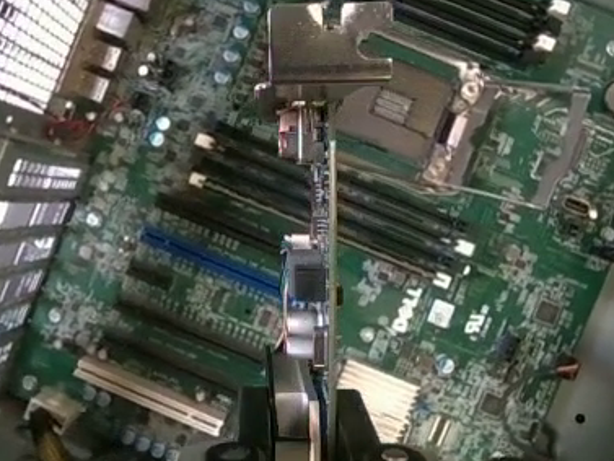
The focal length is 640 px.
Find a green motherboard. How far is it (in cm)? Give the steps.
Location: (471, 276)
Edge pixels: (97, 126), (590, 309)
Apparent size = √((590 − 97)² + (309 − 126)²) = 526 px
True size ≈ 28.6 cm
Distance = focal length × true size ÷ apparent size = 640 × 28.6 ÷ 526 = 34.8 cm
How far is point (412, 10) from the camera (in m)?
0.346
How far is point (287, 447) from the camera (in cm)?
13.0
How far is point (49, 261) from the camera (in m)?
0.360
